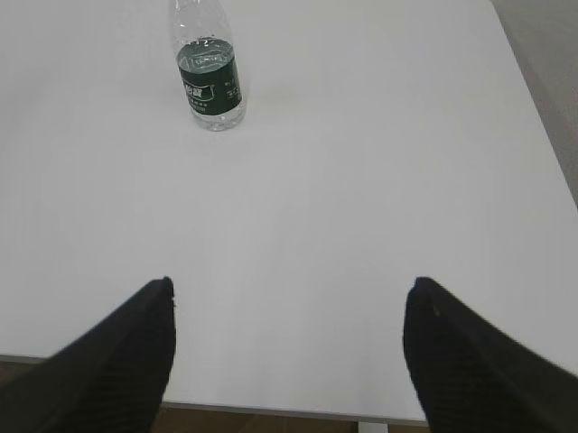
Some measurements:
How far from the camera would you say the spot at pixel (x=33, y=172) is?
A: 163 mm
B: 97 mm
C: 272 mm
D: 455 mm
D
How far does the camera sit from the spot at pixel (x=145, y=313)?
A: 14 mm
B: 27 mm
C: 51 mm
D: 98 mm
D
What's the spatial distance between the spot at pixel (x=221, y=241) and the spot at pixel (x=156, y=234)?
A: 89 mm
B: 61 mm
B
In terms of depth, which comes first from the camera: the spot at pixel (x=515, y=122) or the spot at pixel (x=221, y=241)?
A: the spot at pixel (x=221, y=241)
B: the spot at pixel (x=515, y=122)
A
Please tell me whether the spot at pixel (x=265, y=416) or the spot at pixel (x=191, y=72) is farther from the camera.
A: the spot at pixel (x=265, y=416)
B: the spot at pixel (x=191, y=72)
B
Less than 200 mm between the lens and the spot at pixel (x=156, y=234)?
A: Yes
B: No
B
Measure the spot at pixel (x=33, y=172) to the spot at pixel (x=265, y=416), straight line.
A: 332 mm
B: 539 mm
A
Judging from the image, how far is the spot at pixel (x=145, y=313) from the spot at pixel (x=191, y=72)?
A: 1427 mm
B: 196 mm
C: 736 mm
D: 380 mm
D
